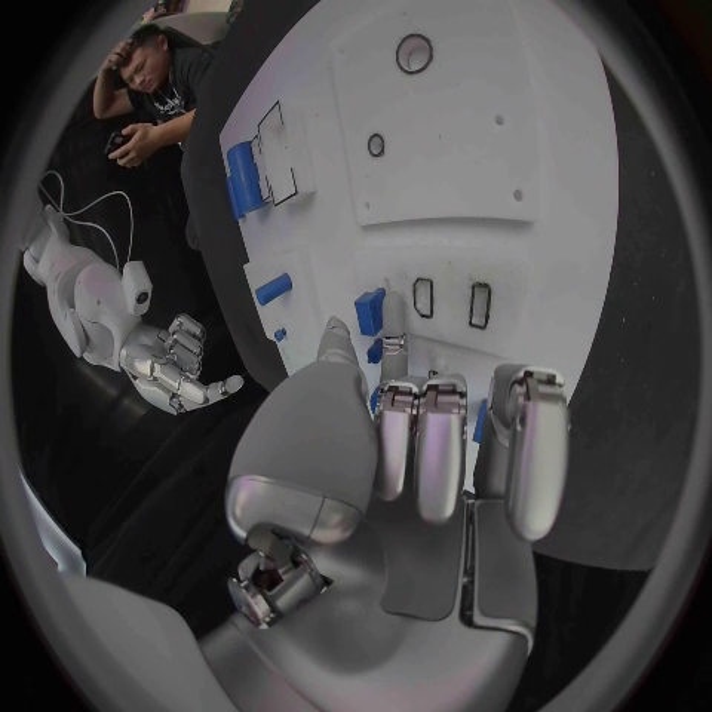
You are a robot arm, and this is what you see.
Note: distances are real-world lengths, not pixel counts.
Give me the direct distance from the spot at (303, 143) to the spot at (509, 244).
The 3D distance between the spot at (303, 143) and the spot at (509, 244) comes to 167 mm.
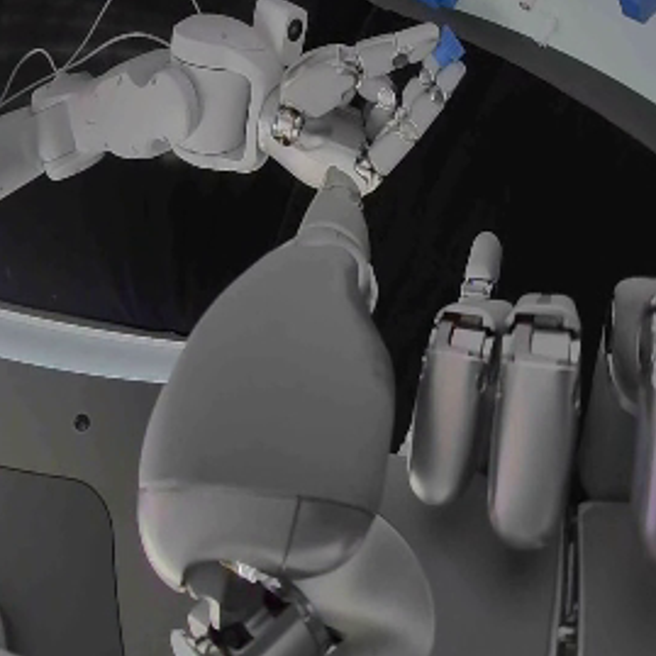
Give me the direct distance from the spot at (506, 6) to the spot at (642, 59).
The 3D distance between the spot at (506, 6) and the spot at (642, 59) comes to 122 mm.
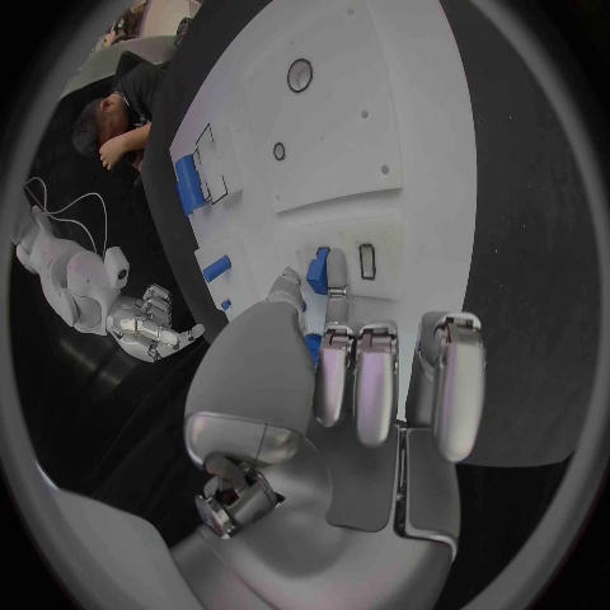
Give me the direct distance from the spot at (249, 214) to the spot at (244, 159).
The 3D distance between the spot at (249, 214) and the spot at (244, 159) comes to 51 mm.
